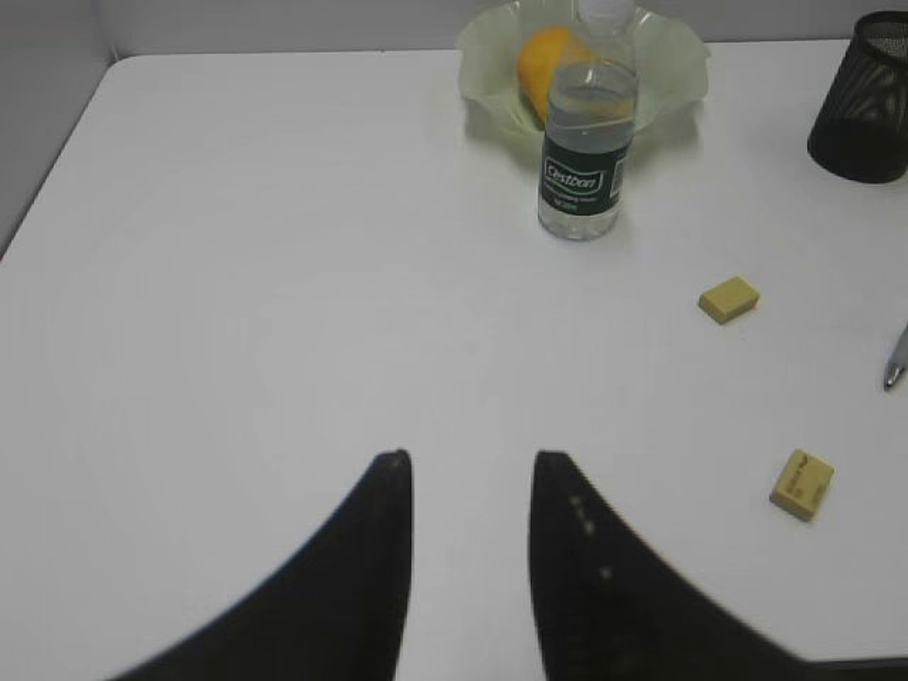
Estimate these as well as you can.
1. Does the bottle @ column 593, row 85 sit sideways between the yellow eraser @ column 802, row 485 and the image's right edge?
No.
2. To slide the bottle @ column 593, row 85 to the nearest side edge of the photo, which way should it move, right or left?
Right.
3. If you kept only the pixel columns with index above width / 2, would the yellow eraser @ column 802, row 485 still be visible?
Yes.
